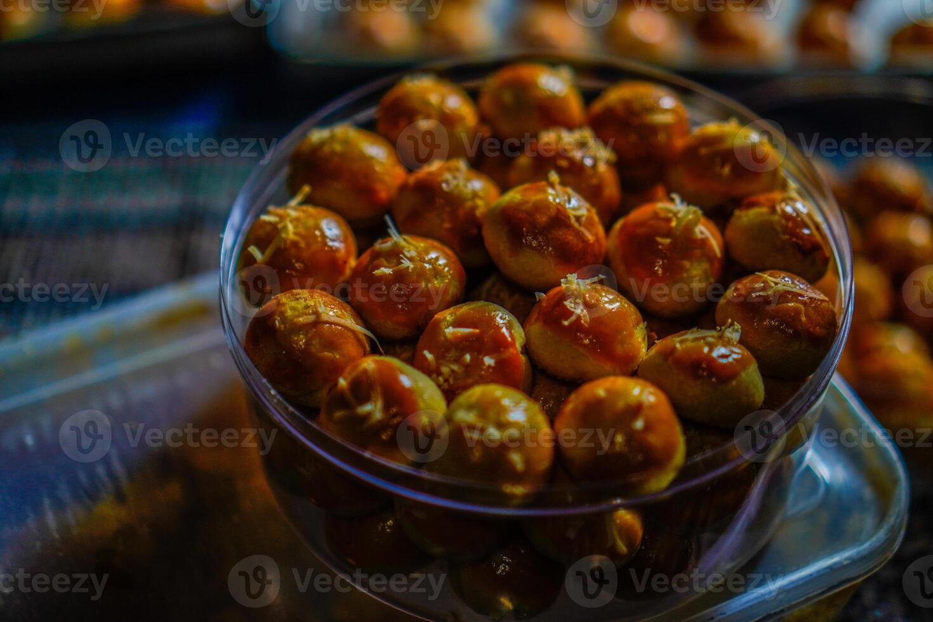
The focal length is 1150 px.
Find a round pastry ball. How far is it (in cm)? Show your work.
Position in the image: (621, 435)
Edge pixels: (561, 409), (683, 461)
Span in the image = sqrt((683 - 561)**2 + (461 - 409)**2) = 133 px
Real span ~ 2.5 cm
Depth = focal length * real span / span in the image = 1150 * 2.5 / 133 = 21.6 cm
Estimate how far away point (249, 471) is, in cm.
27.4
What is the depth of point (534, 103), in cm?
27.9
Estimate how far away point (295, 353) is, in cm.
23.2
